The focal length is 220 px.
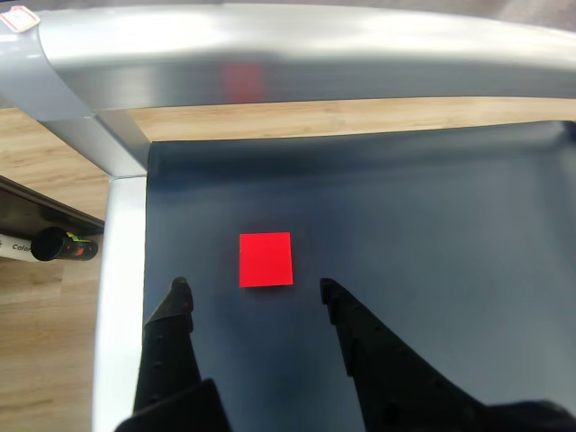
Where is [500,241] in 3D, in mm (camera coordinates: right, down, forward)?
(180, 21, 180)

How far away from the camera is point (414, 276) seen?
16.4cm

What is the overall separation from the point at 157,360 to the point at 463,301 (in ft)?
0.650

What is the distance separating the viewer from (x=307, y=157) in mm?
184

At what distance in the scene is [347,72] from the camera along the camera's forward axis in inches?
4.19

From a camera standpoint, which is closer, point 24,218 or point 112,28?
point 112,28

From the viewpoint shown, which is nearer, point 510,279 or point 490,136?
point 510,279

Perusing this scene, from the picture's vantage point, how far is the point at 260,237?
0.131 meters

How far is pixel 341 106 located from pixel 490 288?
1.191 metres

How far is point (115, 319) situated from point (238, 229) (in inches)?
3.69

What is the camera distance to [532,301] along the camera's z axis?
6.61 inches

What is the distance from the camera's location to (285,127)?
1.092 m

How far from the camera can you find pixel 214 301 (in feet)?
0.478

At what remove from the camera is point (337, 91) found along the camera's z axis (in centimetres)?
11.6

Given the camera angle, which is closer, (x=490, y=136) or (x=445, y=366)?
(x=445, y=366)

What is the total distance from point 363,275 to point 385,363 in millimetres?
95

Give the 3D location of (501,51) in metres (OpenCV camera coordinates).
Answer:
(0.114, -0.085, 0.111)

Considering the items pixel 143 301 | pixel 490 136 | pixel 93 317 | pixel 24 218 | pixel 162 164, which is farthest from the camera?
pixel 93 317

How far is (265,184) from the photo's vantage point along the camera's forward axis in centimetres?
17.3

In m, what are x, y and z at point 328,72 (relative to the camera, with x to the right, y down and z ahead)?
(0.022, -0.068, 0.105)

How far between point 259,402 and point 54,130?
0.627ft

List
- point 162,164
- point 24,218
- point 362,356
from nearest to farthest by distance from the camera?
point 362,356 → point 162,164 → point 24,218

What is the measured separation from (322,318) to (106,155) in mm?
176
